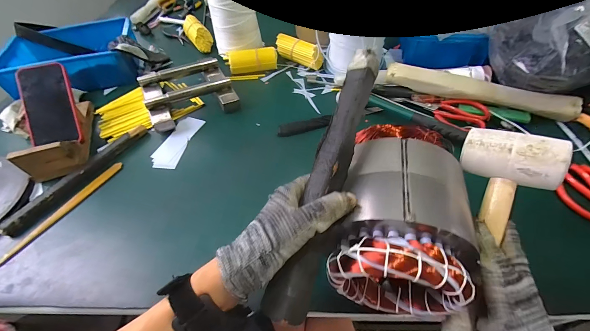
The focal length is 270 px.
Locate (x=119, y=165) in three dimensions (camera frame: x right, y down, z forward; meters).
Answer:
(-0.324, 0.000, 0.491)

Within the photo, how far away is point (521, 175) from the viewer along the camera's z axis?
273 millimetres

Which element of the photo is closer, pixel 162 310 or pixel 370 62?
pixel 162 310

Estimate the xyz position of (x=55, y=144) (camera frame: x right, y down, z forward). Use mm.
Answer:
(-395, -34, 441)

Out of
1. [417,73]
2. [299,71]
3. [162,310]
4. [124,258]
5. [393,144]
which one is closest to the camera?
[162,310]

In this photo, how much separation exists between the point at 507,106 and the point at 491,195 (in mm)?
318

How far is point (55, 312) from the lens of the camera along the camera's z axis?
342 mm

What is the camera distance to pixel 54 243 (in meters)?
0.398

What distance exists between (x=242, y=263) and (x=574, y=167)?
1.703 ft

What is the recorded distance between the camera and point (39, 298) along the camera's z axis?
1.154ft

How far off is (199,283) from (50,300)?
11.25 inches

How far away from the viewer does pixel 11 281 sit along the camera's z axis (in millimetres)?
367

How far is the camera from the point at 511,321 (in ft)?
0.765

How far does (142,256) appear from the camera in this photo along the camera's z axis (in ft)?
1.256

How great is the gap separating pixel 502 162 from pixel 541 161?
0.030m

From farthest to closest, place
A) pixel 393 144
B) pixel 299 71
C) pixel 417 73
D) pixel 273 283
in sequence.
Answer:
pixel 299 71 → pixel 417 73 → pixel 393 144 → pixel 273 283

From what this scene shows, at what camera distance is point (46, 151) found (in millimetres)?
437

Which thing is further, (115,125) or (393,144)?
(115,125)

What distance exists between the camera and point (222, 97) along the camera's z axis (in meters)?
0.561

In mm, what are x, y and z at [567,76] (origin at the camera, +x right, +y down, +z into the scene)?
(440, -145, 431)

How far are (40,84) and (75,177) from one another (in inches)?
7.87

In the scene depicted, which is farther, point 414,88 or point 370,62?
point 414,88

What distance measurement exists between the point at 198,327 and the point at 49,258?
0.322 meters
